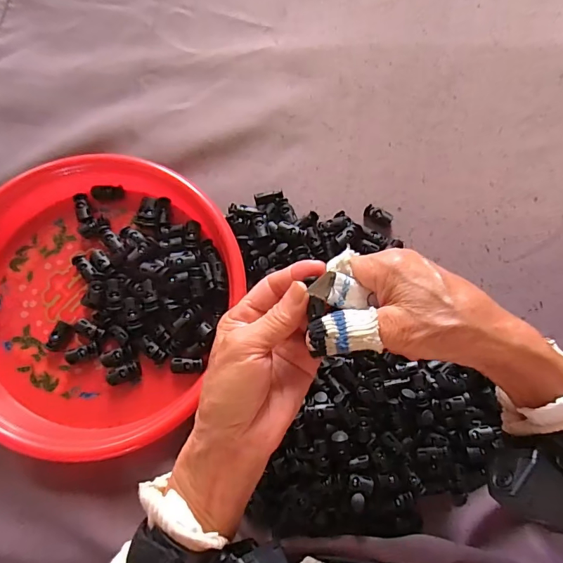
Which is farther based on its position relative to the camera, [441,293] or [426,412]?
[426,412]

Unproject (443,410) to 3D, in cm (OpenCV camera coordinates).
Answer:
(13.5, 10.7, 31.8)

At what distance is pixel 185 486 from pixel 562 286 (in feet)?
1.191

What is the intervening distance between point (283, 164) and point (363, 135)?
0.085m

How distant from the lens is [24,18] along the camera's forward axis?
0.467 meters

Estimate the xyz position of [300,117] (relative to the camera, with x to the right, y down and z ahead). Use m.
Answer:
(0.022, -0.163, 0.416)

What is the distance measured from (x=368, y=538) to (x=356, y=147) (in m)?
0.349

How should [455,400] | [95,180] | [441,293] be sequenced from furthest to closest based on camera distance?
[95,180]
[455,400]
[441,293]

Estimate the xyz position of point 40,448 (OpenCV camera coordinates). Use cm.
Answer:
(-18.7, 13.3, 33.6)

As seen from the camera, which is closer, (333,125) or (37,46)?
(333,125)

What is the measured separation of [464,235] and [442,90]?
15.1 cm

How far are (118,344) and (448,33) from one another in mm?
447

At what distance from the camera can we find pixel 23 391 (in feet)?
1.222

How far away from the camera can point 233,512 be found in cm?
24.6

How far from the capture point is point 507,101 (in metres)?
0.403

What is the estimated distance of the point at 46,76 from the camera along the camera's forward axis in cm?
44.6

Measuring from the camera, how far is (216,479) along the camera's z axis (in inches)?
9.50

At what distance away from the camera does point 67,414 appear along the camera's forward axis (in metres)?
0.367

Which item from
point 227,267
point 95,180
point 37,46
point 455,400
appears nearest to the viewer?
point 455,400

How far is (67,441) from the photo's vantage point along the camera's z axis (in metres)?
0.346

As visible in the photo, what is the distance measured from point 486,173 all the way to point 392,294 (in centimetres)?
24.2

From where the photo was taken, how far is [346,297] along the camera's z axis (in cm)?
24.5
